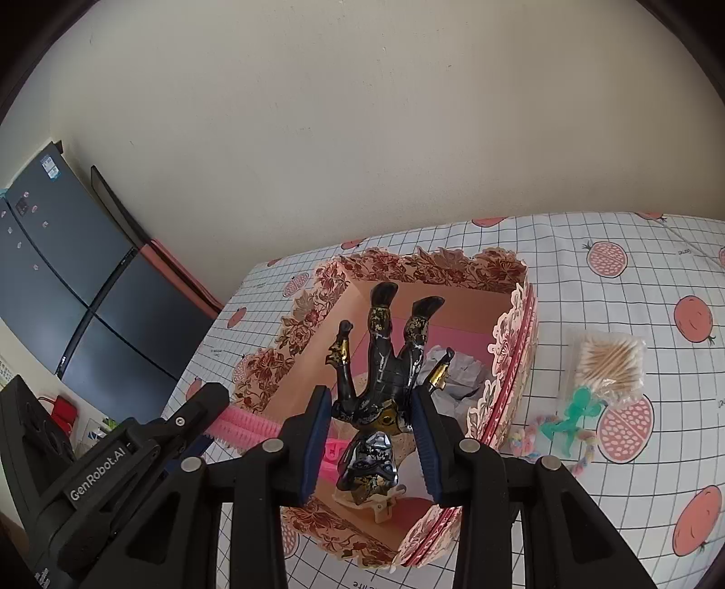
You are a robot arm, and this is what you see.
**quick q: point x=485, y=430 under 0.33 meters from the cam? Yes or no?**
yes

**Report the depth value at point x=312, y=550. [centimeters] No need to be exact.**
~22 centimeters

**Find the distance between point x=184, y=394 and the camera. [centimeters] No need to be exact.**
~58 centimeters

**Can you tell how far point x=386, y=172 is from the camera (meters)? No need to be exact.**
~0.49 meters

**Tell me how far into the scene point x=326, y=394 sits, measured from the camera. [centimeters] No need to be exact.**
~11 centimeters

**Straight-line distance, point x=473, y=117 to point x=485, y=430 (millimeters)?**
~439 millimeters

